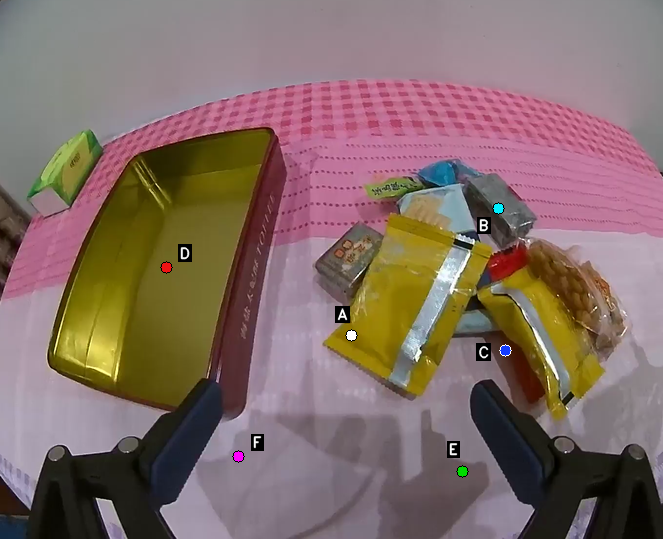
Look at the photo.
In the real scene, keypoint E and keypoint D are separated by 281 mm, point to point.
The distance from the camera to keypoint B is 206 mm.
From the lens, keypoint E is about 141 mm away.
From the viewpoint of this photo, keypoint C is 176 mm away.
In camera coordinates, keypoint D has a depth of 241 mm.
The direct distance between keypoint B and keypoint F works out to 260 mm.
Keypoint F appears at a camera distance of 160 mm.
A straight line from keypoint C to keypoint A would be 109 mm long.
